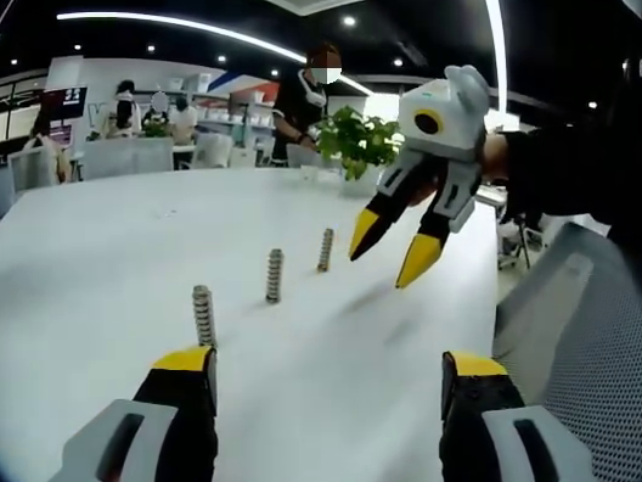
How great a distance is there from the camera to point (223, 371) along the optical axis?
168mm

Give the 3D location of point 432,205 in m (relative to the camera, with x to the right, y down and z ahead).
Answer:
(0.099, -0.032, 0.213)

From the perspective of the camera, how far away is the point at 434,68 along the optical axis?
133.22 inches

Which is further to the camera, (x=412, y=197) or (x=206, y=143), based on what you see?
(x=206, y=143)

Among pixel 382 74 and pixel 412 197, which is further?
pixel 382 74

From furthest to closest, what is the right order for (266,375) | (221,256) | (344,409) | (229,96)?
(229,96) > (221,256) > (266,375) > (344,409)

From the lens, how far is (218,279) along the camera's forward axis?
0.940 ft

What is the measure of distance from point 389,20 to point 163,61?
3.629m

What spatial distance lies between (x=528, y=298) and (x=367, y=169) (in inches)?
28.01

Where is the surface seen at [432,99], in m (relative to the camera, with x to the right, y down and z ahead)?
(0.092, -0.119, 0.177)

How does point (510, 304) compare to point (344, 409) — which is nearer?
point (344, 409)

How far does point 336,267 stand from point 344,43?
4345 millimetres

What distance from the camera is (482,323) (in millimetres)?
264

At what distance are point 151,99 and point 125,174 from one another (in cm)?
357.0

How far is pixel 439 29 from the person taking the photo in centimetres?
227.1

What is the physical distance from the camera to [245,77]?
390.8cm

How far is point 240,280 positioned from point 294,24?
413.0cm

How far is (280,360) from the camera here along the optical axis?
0.191 meters

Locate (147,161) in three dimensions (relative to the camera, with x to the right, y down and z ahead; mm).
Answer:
(-816, -361, 962)

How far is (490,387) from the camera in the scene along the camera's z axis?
0.067 meters

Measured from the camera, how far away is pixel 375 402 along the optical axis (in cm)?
16.1

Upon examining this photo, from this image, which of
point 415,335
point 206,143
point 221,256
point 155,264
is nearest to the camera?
point 415,335

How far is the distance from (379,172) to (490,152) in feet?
2.238
